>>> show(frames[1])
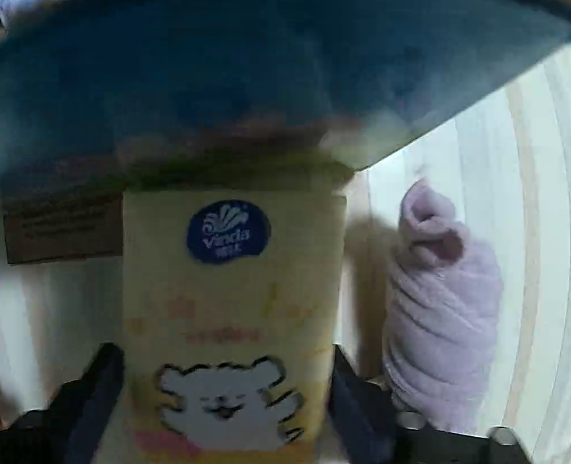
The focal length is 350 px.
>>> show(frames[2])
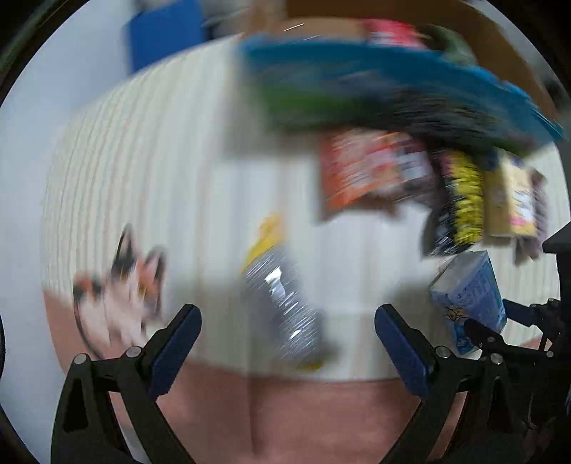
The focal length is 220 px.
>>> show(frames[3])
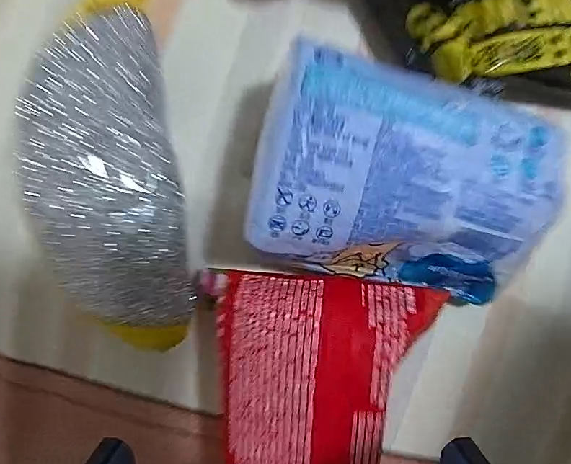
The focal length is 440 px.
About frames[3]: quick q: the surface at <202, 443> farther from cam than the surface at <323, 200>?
yes
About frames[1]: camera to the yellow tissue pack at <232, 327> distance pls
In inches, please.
3.7 inches
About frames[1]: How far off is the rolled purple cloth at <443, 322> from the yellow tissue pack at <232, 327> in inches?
2.7 inches
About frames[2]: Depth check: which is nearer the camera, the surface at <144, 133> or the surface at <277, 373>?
the surface at <277, 373>
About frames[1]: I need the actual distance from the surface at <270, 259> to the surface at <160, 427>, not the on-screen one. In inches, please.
2.5 inches
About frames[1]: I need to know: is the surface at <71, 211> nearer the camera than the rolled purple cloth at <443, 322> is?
no
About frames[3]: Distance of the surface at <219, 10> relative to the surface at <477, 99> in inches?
4.0 inches
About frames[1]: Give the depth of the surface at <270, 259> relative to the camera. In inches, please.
3.8 inches
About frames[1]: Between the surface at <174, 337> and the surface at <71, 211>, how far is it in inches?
3.1 inches
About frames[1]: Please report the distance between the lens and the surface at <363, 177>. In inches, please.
5.4 inches
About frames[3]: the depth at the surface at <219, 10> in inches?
6.3 inches
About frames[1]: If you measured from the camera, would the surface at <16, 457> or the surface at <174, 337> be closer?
the surface at <16, 457>
